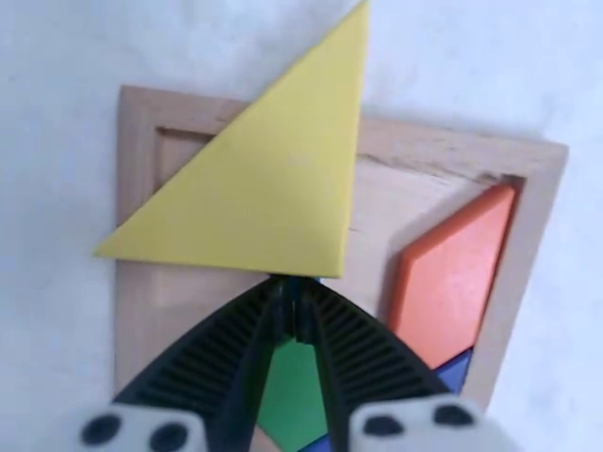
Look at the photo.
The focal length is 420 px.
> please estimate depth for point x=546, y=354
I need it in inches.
about 5.5 inches
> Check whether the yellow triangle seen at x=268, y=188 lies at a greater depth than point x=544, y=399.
no
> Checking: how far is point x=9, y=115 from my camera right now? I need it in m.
about 0.117 metres
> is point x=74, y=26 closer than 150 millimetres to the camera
yes
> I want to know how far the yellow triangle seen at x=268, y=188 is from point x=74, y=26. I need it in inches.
about 2.6 inches
